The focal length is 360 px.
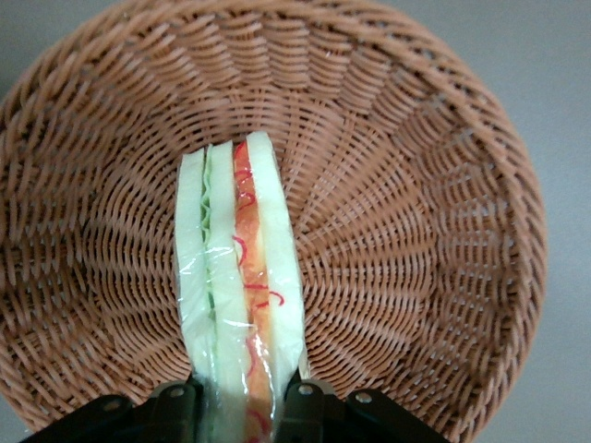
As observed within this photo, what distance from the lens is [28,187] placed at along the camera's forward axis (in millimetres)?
178

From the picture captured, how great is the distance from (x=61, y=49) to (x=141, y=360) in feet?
0.597

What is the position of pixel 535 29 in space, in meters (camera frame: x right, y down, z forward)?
(0.137, -0.114, 0.206)

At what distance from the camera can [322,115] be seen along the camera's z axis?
0.653ft

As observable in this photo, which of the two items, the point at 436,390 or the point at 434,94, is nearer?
the point at 434,94

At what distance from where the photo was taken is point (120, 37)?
0.491ft

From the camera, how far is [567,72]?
21.2 centimetres

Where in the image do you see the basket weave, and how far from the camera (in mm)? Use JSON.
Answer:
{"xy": [416, 231], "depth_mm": 215}

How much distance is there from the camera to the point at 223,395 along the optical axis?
0.410 ft

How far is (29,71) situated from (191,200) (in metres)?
0.087

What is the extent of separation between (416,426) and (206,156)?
14.0 centimetres

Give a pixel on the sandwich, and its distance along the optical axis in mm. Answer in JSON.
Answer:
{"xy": [240, 278], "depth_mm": 140}

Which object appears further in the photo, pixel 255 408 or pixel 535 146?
pixel 535 146

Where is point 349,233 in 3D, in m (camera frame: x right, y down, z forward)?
(0.030, 0.004, 0.212)

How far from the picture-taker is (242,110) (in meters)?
0.197

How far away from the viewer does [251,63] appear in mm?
178

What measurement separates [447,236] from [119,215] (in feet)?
0.640

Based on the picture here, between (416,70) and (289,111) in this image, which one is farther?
(289,111)

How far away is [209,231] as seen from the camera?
0.150m
